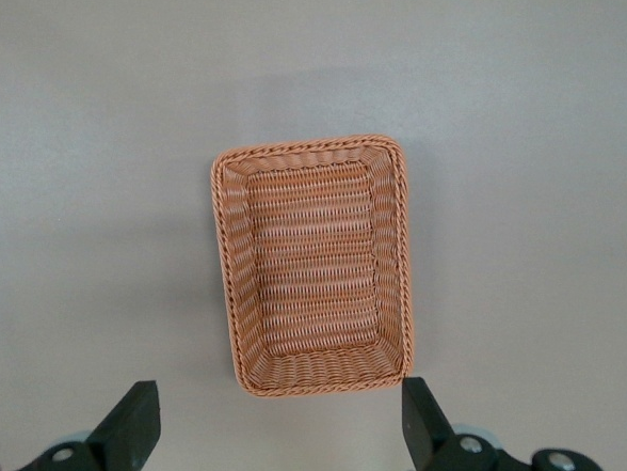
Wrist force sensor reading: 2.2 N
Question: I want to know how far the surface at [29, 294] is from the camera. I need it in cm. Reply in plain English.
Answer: Seen from the camera, the surface at [29, 294] lies at a depth of 60.9cm.

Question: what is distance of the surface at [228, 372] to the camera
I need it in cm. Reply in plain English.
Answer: The surface at [228, 372] appears at a camera distance of 62.9cm.

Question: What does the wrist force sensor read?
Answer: 2.2 N

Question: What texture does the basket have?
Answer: Woven, like wicker

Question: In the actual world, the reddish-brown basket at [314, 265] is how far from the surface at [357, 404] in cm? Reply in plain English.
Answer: The real-world distance between the reddish-brown basket at [314, 265] and the surface at [357, 404] is approximately 23.2cm.

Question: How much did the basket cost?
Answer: Can't tell from the photo

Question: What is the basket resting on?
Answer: A plain grey surface

